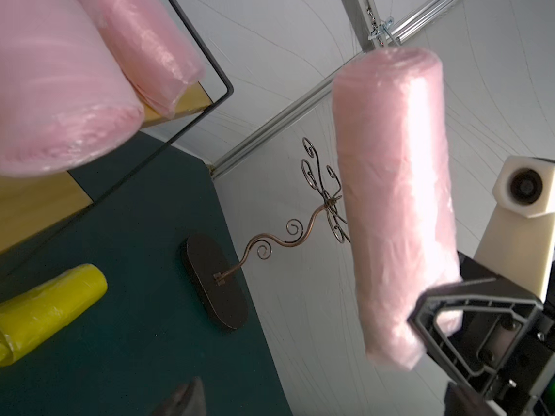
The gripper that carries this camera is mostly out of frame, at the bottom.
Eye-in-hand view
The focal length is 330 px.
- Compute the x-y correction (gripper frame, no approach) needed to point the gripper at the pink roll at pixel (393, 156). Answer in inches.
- 1.0 in to the right / 2.0 in up
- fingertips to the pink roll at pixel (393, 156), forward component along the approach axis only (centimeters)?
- 6.0 cm
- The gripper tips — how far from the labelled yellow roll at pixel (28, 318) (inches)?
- 16.6 in
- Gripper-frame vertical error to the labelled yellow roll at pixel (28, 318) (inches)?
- 6.5 in down
